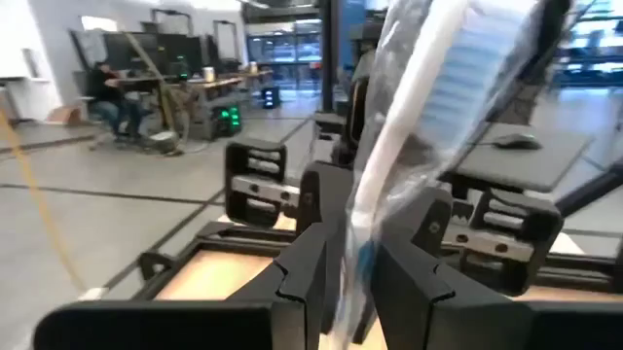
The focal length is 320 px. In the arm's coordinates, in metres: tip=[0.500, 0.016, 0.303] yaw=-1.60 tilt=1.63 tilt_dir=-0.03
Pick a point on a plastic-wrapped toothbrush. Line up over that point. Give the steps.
Plastic-wrapped toothbrush: pixel (474, 32)
Spot straight below the gripper: (343, 286)
Offset right in the picture ~ 0.023 m
Offset up in the picture ~ -0.033 m, ignoring height (the point only appears above the landing spot because of the viewpoint)
Picture right, in the arm's axes = (cos(yaw), sin(yaw)) = (cos(-1.60), sin(-1.60)) = (-0.029, -1.000)
Picture up, in the arm's axes = (-sin(yaw), cos(yaw)) = (1.000, -0.029)
Move = offset right * picture right + offset up * picture up = 0.023 * (-0.029, -1.000) + (-0.033) * (1.000, -0.029) = (-0.034, -0.022) m
Goal = tip + move = (0.500, 0.016) + (-0.034, -0.022) = (0.466, -0.006) m
Length of the move = sqrt((-0.034)**2 + (-0.022)**2) = 0.040 m
Lined up to begin with (within 0.02 m)? 0.040 >= 0.02, so no
